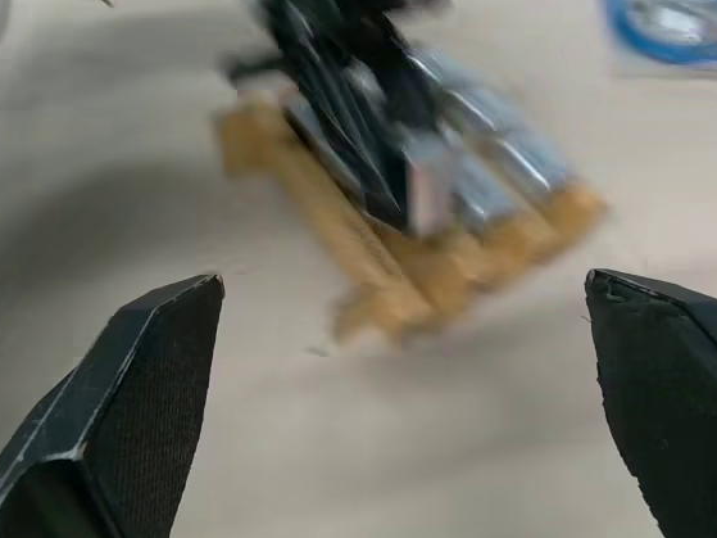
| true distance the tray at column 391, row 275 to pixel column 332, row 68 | 10.0 centimetres |
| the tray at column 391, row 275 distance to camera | 25.1 centimetres |
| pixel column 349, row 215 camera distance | 27.2 centimetres |
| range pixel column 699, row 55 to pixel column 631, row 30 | 5.5 centimetres |
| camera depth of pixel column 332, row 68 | 20.9 centimetres |
